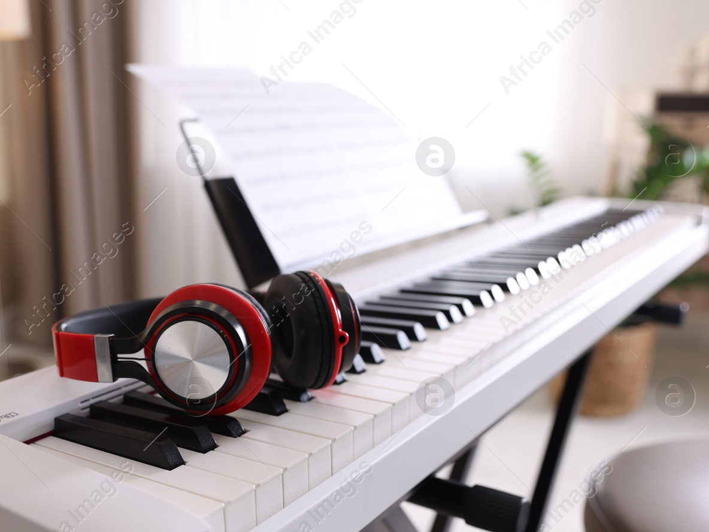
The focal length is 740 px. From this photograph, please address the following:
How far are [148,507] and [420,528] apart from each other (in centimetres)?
162

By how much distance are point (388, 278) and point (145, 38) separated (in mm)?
2529

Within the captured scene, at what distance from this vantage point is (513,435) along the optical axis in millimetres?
2503

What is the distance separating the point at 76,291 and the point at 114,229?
33 cm

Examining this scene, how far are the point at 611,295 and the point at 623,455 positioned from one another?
0.80 feet

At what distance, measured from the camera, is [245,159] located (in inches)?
36.1

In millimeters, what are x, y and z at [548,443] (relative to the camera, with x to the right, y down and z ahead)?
(380, 349, 1466)

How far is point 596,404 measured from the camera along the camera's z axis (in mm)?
2629

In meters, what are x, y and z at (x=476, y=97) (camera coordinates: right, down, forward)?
(0.52, -0.71, 3.17)

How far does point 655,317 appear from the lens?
5.60 ft

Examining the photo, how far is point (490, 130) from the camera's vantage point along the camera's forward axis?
3.22m

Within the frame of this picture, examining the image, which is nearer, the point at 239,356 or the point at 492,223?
the point at 239,356

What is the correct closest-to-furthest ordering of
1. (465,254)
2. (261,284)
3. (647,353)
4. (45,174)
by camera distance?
(261,284)
(465,254)
(647,353)
(45,174)

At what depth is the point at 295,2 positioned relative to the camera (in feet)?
10.3

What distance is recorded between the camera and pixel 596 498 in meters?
1.03

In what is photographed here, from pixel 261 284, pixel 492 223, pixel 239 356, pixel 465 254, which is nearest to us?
pixel 239 356

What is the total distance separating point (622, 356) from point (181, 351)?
7.51 feet

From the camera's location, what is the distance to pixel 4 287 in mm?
3423

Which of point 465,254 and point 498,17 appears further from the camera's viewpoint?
point 498,17

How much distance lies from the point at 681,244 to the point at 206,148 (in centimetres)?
214

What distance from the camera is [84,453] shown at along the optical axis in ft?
1.83

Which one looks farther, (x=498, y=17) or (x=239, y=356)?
(x=498, y=17)

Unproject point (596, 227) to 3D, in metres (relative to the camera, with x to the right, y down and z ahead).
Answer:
(0.49, -0.08, 1.53)
